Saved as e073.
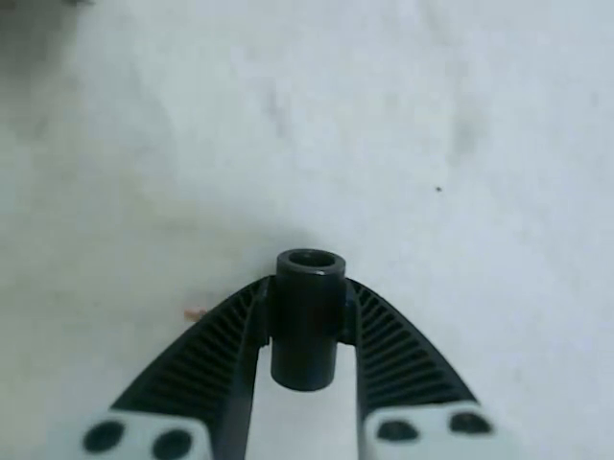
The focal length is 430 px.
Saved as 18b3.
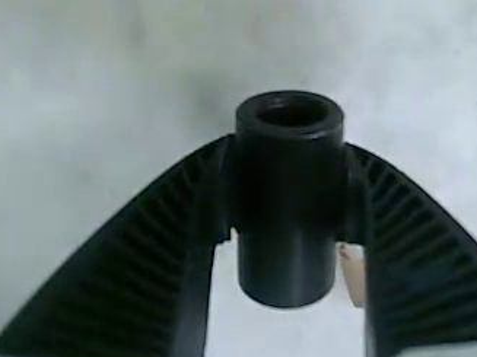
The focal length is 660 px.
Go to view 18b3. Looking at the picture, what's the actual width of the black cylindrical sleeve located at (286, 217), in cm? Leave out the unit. 2.0
